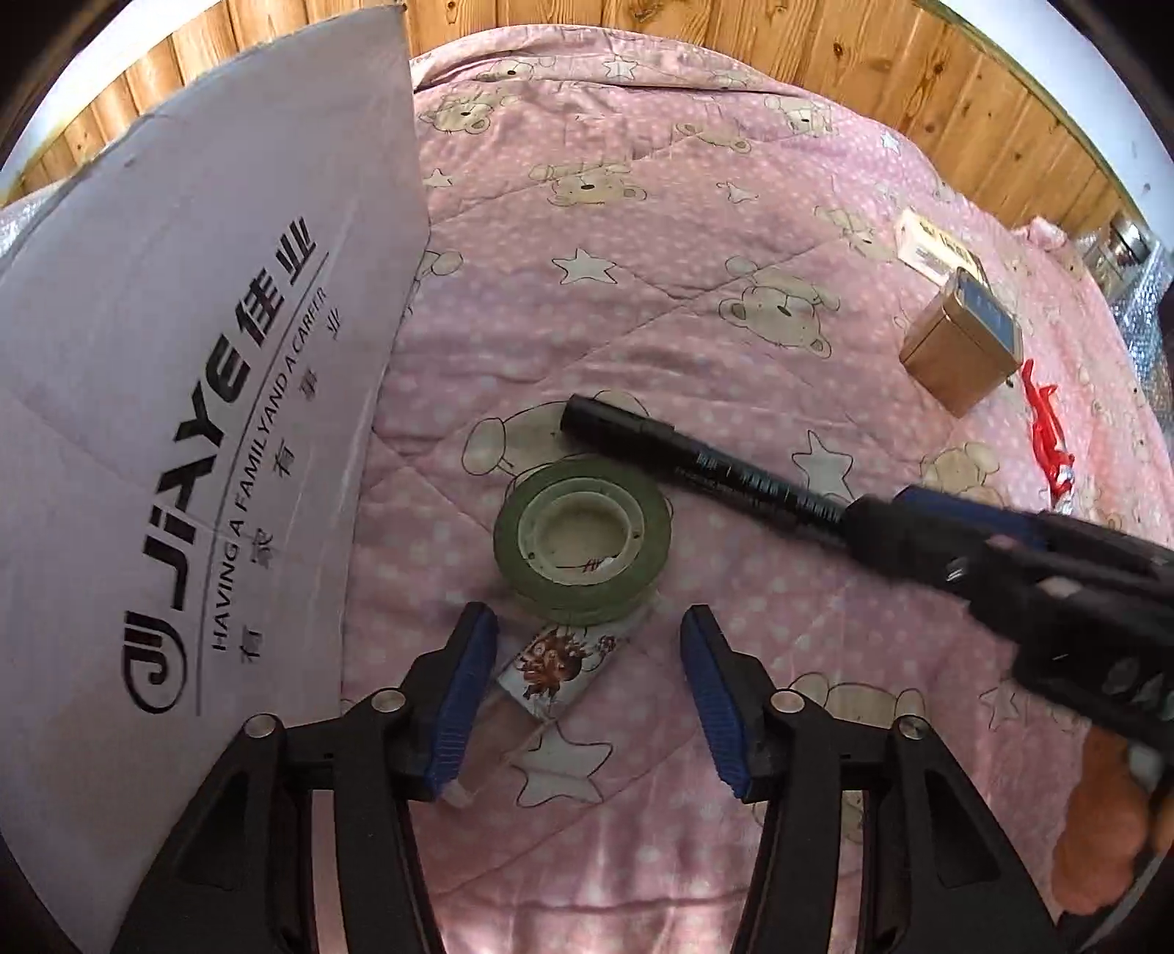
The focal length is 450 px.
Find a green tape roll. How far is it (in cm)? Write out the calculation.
Position in the image: (585, 531)
Edge pixels: (505, 502), (656, 577)
Apparent size = sqrt((656 - 505)^2 + (577 - 502)^2) = 169 px
Actual size: about 4.7 cm
Depth = focal length * actual size / apparent size = 450 * 4.7 / 169 = 12.5 cm
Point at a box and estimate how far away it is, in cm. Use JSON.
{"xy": [955, 343], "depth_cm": 14.3}
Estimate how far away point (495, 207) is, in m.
0.194
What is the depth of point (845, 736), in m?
0.067
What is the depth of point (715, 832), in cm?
10.0
